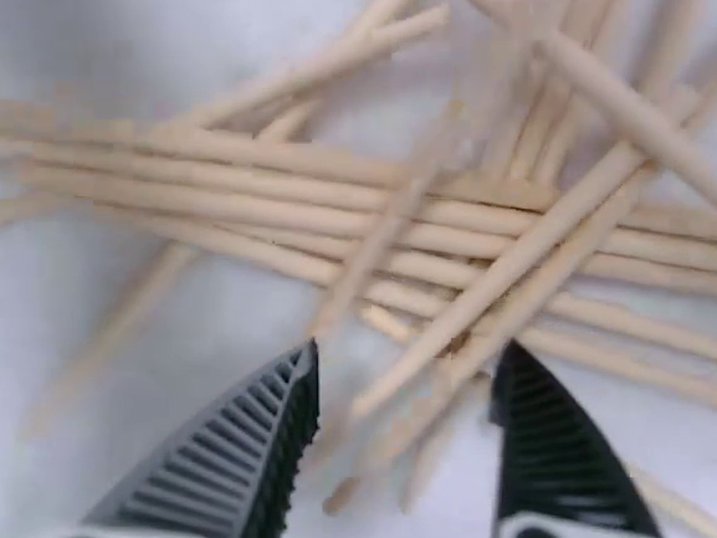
**Question:** Checking: how far is pixel (x=187, y=237) from my camera right now?
A) 80.7 cm
B) 13.3 cm
C) 24.2 cm
D) 44.2 cm
**Answer:** B) 13.3 cm

**Question:** Next, the distance between pixel (x=534, y=209) and pixel (x=277, y=214).
A) 5.7 cm
B) 11.3 cm
**Answer:** A) 5.7 cm

**Question:** how far is it pixel (x=286, y=129) to pixel (x=39, y=367)
A) 6.5 cm
B) 9.9 cm
**Answer:** B) 9.9 cm

**Question:** what is distance between pixel (x=187, y=237) and pixel (x=677, y=164)
A) 19.3 cm
B) 10.9 cm
C) 34.2 cm
**Answer:** B) 10.9 cm

